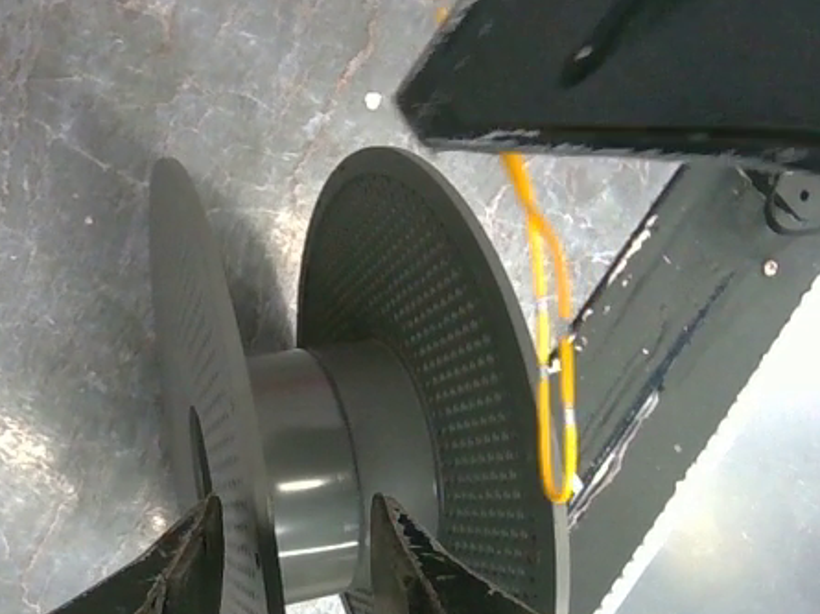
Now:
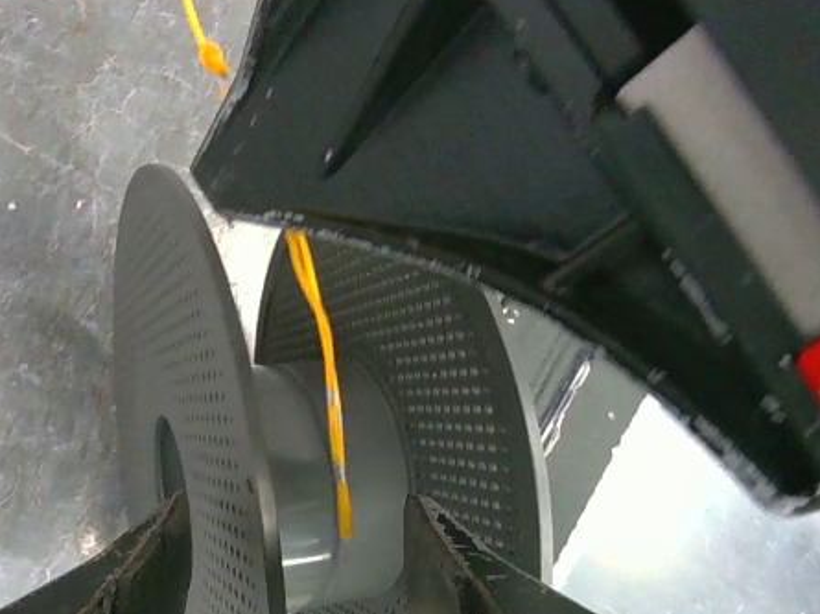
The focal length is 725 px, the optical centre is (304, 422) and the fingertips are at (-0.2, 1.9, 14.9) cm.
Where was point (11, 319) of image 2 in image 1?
[83, 329]
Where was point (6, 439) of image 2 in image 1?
[72, 443]
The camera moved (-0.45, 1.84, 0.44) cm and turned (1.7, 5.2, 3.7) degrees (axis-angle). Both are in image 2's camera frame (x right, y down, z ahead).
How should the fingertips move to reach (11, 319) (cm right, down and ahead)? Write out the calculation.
Same point in image 1: (83, 329)
Lens distortion: small
With the camera's turn undone = (83, 329) rotated by (-1.7, -5.2, -3.7) degrees = (5, 365)
Shift in y = 365 - 319 = 46 px
Pixels from centre = 365 - 422 = -57 px
Depth = (focal length · move down - pixels from centre · move ahead) / shift = (725 · 1.84 - (-57) · 0.44) / 46 = (1334 - (-25.08)) / 46 = 1359.08 / 46 = 29.5 cm
Right of the camera = (x - centre x) · depth / focal length = (11 - 304) · 29.5 / 725 = -11.9 cm
Down from the camera = (y - centre y) · depth / focal length = (319 - 422) · 29.5 / 725 = -4.2 cm
From the fingertips = (right, down, depth) - fingertips = (-11.9, -4.2, 29.5) - (-0.2, 1.9, 14.9) = (-11.7, -6.1, 14.6) cm
Between the fingers? no
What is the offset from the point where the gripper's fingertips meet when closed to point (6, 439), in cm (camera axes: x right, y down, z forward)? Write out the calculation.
Same point in image 1: (72, 443)
Lens distortion: small
With the camera's turn undone = (72, 443) rotated by (-1.7, -5.2, -3.7) degrees = (-1, 483)
Shift in y = 483 - 439 = 44 px
Pixels from centre = 483 - 422 = 61 px
Depth = (focal length · move down - pixels from centre · move ahead) / shift = (725 · 1.84 - 61 · 0.44) / 44 = (1334 - 26.84) / 44 = 1307.16 / 44 = 29.7 cm
Right of the camera = (x - centre x) · depth / focal length = (6 - 304) · 29.7 / 725 = -12.2 cm
Down from the camera = (y - centre y) · depth / focal length = (439 - 422) · 29.7 / 725 = 0.7 cm
From the fingertips = (right, down, depth) - fingertips = (-12.2, 0.7, 29.7) - (-0.2, 1.9, 14.9) = (-12.0, -1.2, 14.8) cm
Between the fingers? no
